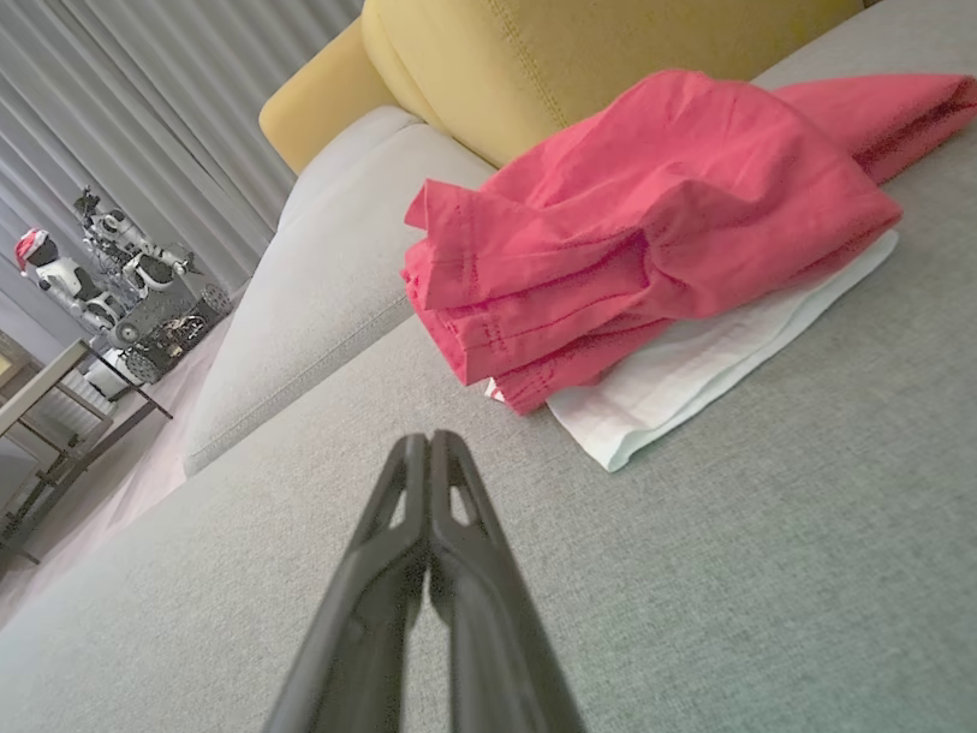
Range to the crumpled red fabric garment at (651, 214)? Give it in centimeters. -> Somewhere near 19.5 centimeters.
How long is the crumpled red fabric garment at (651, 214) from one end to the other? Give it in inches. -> 8.8 inches or so.
